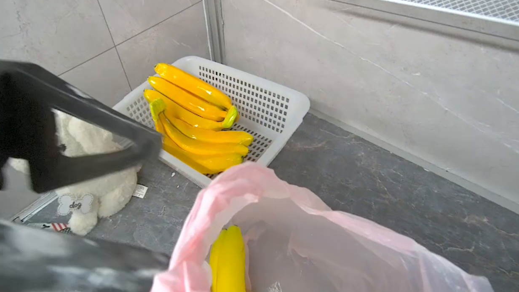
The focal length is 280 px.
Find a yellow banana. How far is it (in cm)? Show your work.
Location: (228, 136)
Endpoints: (170, 121), (250, 144)
Apparent size = √((250 - 170)² + (144 - 121)²) = 83 px
Actual size ≈ 17.7 cm
Distance = focal length · actual size / apparent size = 280 · 17.7 / 83 = 59.7 cm
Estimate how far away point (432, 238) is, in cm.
44.3
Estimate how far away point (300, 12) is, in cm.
59.0
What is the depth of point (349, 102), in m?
0.615
